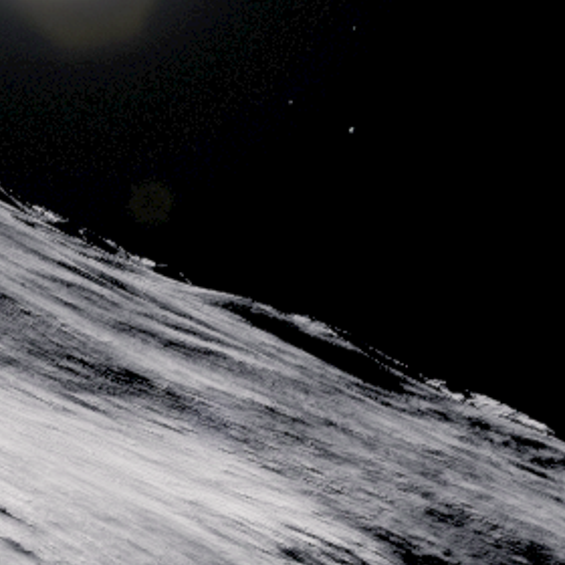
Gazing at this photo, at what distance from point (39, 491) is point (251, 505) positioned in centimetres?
1589

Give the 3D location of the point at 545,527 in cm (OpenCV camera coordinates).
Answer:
(2274, 2203, 6156)

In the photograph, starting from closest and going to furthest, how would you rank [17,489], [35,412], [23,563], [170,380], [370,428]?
[23,563] → [17,489] → [35,412] → [170,380] → [370,428]

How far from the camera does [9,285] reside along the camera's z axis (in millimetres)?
53894

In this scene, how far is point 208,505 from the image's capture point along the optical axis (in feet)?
72.1

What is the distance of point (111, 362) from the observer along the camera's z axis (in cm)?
4648

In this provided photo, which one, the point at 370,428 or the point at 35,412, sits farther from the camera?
the point at 370,428

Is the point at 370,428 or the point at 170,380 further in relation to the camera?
the point at 370,428

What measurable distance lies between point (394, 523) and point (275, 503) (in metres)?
13.2

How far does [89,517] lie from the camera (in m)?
11.9

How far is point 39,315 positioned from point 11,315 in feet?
17.4

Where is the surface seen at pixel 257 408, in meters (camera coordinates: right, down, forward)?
(-2.66, 11.62, 58.78)

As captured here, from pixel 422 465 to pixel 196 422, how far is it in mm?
32974

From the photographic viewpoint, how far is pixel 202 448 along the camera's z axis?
114ft

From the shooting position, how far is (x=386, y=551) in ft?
108

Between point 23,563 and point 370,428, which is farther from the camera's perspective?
point 370,428

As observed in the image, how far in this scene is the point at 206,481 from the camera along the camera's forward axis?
27389 mm

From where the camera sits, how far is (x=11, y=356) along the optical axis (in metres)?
34.3

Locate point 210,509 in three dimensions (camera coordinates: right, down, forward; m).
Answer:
(-2.51, 7.69, 21.40)

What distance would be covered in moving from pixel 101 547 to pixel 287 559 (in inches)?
426

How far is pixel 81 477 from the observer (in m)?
15.7

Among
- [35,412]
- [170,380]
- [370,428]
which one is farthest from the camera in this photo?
[370,428]

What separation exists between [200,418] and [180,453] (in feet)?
37.5
